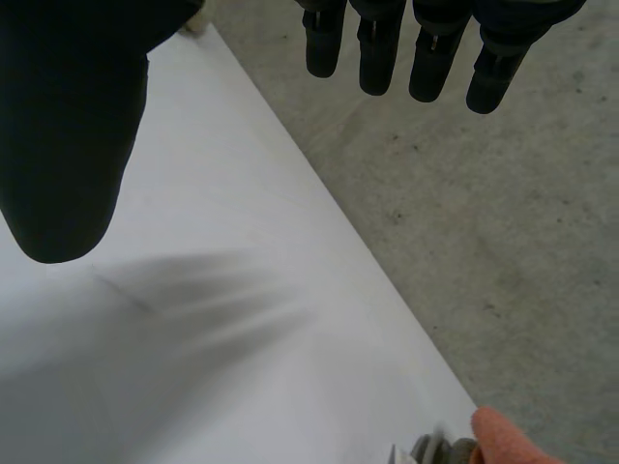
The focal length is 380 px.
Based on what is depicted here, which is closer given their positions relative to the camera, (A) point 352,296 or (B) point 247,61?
(A) point 352,296

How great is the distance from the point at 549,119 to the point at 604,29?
0.133m

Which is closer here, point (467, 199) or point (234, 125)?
point (234, 125)

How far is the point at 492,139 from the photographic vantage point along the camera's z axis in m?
0.590

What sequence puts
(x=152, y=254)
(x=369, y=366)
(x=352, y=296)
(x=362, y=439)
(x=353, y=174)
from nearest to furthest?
(x=152, y=254) < (x=362, y=439) < (x=369, y=366) < (x=352, y=296) < (x=353, y=174)

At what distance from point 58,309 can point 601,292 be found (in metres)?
0.641

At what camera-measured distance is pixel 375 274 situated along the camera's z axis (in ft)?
2.013

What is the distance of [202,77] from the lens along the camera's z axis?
0.531m

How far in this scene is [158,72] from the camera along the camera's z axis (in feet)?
1.399

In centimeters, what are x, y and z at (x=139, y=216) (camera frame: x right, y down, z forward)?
(-11.5, -0.9, 26.2)

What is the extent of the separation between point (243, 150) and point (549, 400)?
1.872 ft

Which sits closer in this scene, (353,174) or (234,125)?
(234,125)

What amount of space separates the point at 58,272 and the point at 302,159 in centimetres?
53.6

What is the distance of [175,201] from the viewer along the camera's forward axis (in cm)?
30.5

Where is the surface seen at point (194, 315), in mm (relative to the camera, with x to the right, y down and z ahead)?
(-72, 56, 245)

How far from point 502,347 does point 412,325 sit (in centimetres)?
14.0

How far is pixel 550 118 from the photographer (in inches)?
21.91

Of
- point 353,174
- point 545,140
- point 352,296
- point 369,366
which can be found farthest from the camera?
point 353,174

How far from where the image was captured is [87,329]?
0.608 feet

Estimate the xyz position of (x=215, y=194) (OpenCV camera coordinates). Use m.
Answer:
(-0.086, -0.032, 0.360)

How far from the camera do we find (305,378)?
29.3 centimetres

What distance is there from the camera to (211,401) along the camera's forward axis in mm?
214

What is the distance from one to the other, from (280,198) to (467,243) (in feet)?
1.060
